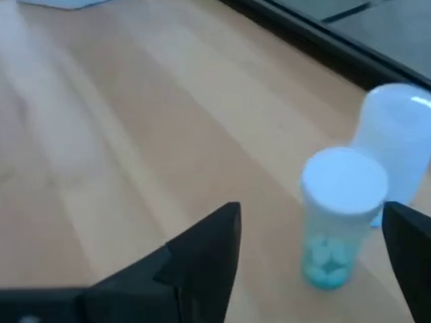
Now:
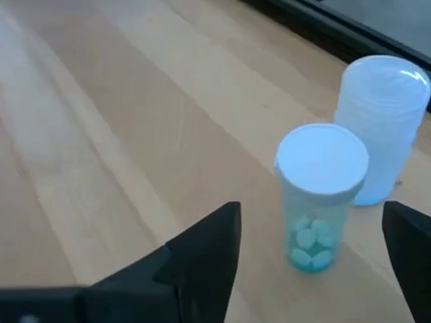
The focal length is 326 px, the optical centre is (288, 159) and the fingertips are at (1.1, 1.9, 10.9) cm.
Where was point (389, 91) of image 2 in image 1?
[406, 118]
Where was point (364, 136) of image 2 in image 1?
[382, 160]
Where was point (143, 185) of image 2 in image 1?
[164, 197]
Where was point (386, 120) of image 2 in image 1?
[403, 146]
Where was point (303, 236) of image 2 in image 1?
[318, 254]
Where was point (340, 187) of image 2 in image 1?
[361, 208]
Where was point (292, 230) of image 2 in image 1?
[309, 248]
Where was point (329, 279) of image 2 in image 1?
[343, 296]
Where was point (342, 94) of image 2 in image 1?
[362, 119]
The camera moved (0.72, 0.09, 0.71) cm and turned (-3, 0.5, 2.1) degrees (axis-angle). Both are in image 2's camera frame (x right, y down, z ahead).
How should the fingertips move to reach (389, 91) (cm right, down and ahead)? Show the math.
Same point in image 1: (406, 118)
Lens distortion: small
With the camera's turn undone = (406, 118) rotated by (3, -0.5, -2.1) degrees = (402, 96)
Disparity in x = 402 - 389 = 13 px
Pixels from centre = 402 - 288 = 114 px
Depth = (focal length * move right - pixels from centre * move ahead) / disparity = (326 * 0.72 - 114 * 0.71) / 13 = (234.72 - 80.94) / 13 = 153.78 / 13 = 11.8 cm
Right of the camera = (x - centre x) * depth / focal length = (389 - 288) * 11.8 / 326 = 3.7 cm
Down from the camera = (y - centre y) * depth / focal length = (91 - 159) * 11.8 / 326 = -2.5 cm
Offset = (right, down, depth) - fingertips = (3.7, -2.5, 11.8) - (1.1, 1.9, 10.9) = (2.6, -4.4, 0.9) cm
If I closed now, would that point be between the fingertips? no
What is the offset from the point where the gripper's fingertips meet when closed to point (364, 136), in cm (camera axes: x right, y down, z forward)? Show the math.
Same point in image 1: (382, 160)
Lens distortion: small
With the camera's turn undone = (382, 160) rotated by (3, -0.5, -2.1) degrees = (379, 140)
Disparity in x = 379 - 364 = 15 px
Pixels from centre = 379 - 288 = 91 px
Depth = (focal length * move right - pixels from centre * move ahead) / disparity = (326 * 0.72 - 91 * 0.71) / 15 = (234.72 - 64.61) / 15 = 170.11 / 15 = 11.3 cm
Right of the camera = (x - centre x) * depth / focal length = (364 - 288) * 11.3 / 326 = 2.6 cm
Down from the camera = (y - centre y) * depth / focal length = (136 - 159) * 11.3 / 326 = -0.8 cm
Offset = (right, down, depth) - fingertips = (2.6, -0.8, 11.3) - (1.1, 1.9, 10.9) = (1.5, -2.7, 0.4) cm
If I closed now, would that point be between the fingertips? no
